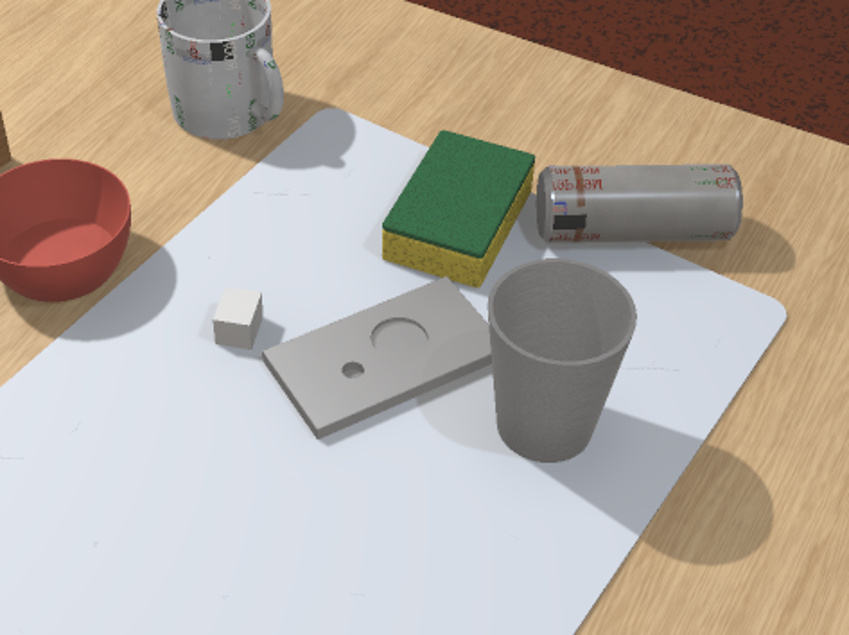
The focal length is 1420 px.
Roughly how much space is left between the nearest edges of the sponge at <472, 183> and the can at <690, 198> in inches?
0.3

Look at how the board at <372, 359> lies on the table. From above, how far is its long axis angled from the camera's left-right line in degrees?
31

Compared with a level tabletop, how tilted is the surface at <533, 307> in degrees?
83

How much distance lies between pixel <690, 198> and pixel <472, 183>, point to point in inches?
5.8

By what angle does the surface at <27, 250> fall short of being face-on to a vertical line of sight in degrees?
0

